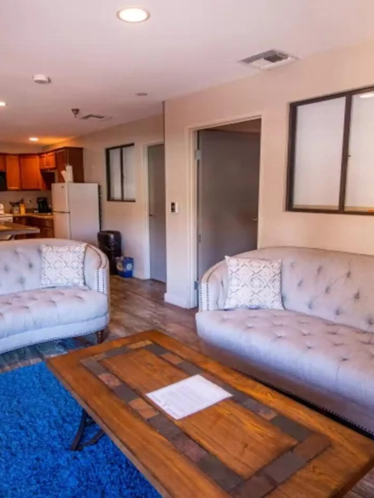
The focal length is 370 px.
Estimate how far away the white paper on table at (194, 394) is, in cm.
156.1
